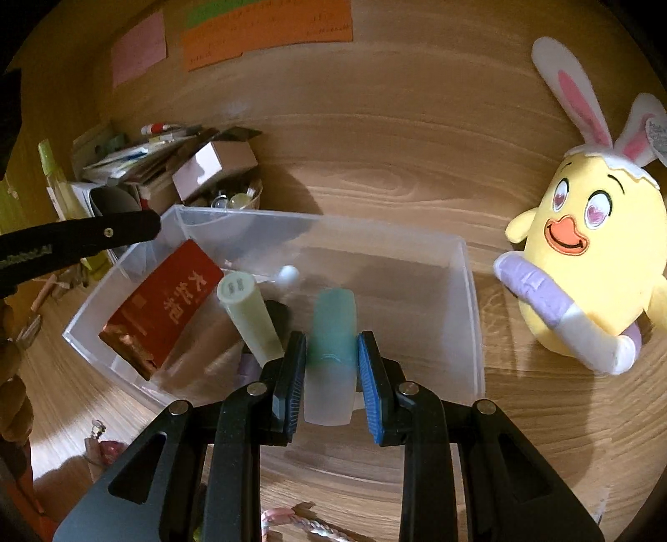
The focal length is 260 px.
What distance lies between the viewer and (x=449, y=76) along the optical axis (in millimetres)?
159

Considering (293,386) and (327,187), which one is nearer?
(293,386)

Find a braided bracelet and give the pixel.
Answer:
[300, 521]

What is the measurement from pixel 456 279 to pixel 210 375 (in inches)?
7.66

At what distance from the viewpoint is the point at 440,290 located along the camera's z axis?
196 mm

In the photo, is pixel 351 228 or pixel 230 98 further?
pixel 230 98

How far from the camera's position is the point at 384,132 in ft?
0.725

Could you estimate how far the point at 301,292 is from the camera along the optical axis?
0.756 ft

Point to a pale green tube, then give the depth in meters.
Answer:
[250,321], 0.093 meters

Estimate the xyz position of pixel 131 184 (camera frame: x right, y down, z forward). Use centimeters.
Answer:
(-22.0, -10.2, 21.0)

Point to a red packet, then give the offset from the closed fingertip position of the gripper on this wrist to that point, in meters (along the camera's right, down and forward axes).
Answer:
[167,300], offset (-0.141, -0.015, 0.061)

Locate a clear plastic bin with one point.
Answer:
(469, 313)

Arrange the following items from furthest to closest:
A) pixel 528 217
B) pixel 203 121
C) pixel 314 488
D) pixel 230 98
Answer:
1. pixel 203 121
2. pixel 230 98
3. pixel 528 217
4. pixel 314 488

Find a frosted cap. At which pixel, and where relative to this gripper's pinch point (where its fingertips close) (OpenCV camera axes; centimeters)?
[332, 334], offset (0.0, -1.0, -1.2)

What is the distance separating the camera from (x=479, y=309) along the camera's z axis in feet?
0.683

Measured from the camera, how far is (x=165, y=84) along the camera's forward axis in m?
0.221

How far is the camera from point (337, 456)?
0.134 meters

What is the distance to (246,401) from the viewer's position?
0.070 meters

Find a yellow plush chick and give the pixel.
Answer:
(584,259)

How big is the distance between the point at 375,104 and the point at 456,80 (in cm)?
8.4

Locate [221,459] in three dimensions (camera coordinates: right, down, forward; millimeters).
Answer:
(-26, 44, 47)

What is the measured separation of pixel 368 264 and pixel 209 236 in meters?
0.152

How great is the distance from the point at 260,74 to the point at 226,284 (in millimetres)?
246
